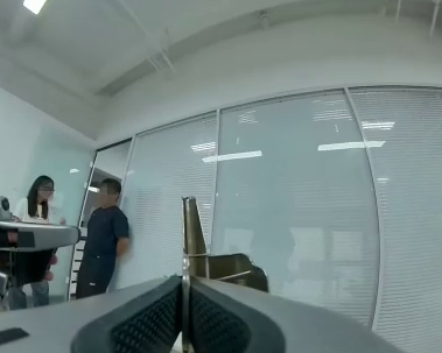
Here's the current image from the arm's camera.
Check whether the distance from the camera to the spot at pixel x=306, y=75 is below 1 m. no
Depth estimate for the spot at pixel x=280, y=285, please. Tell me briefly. The camera is 0.98 m from the spot at pixel x=280, y=285.
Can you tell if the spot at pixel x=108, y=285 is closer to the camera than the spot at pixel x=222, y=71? yes
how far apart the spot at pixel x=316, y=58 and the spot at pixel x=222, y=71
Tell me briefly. Best guess: 1.02 m.
